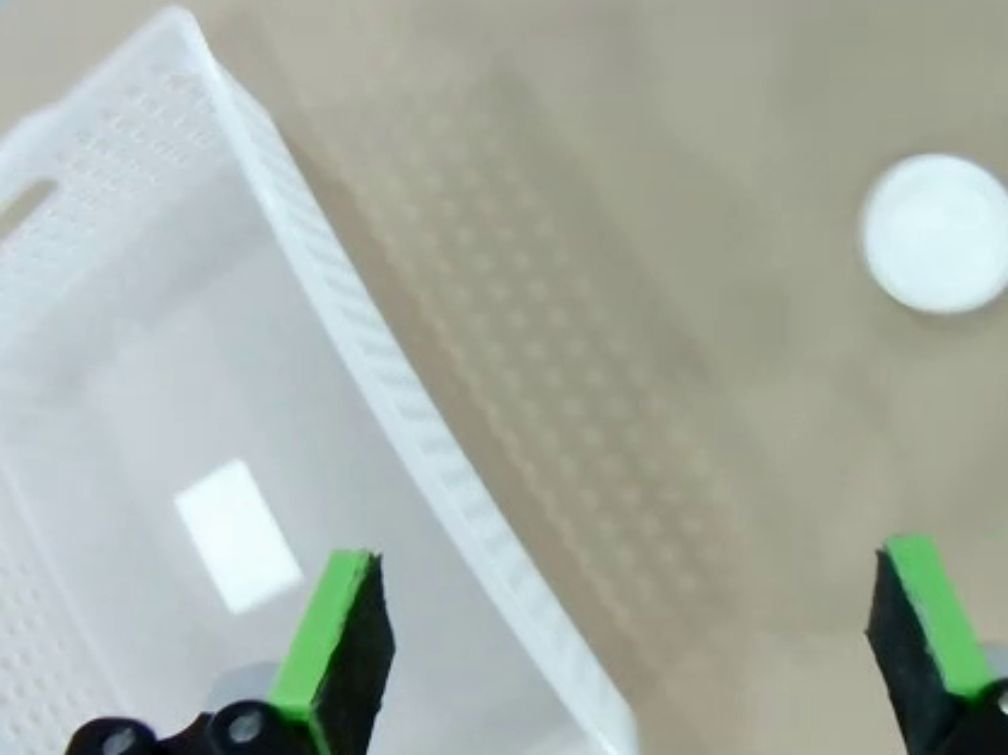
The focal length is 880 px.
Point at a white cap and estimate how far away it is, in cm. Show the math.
Location: (939, 220)
Endpoints: (941, 155), (941, 312)
Apparent span = 312 - 155 = 157 px
Real span: about 5.4 cm
Depth = focal length * real span / apparent span = 880 * 5.4 / 157 = 30.3 cm
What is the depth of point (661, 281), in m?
0.30
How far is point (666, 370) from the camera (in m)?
0.29
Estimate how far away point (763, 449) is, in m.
0.29
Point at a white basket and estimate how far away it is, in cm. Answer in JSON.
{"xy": [172, 324], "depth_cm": 30.7}
